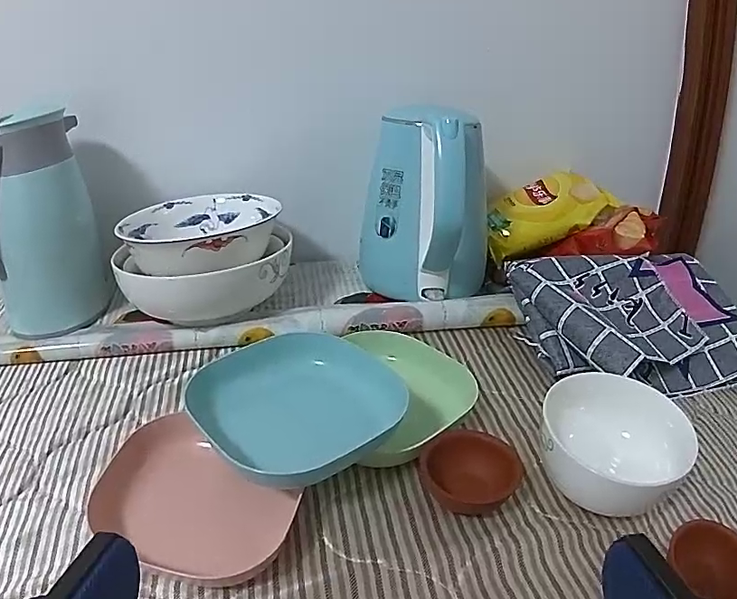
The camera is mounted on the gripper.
which is deeper the spot at pixel column 344, row 351 or the spot at pixel column 393, row 172
spot at pixel column 393, row 172

distance camera the spot at pixel column 307, row 367
[centimetres]
43.5

Next: the spot at pixel column 14, row 121 or the spot at pixel column 621, row 568, which is closer to the camera?
spot at pixel column 621, row 568

